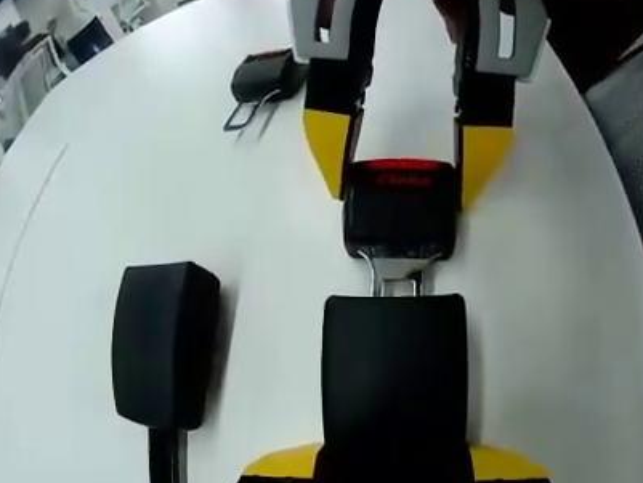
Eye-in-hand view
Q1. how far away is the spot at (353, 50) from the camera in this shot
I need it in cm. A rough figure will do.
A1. 12 cm

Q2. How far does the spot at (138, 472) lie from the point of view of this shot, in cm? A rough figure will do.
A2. 13 cm

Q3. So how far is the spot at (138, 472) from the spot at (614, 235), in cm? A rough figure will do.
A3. 27 cm

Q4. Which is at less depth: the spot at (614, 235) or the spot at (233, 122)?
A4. the spot at (614, 235)

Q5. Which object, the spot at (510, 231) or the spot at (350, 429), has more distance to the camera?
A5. the spot at (510, 231)

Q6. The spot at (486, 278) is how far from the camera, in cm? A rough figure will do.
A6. 13 cm

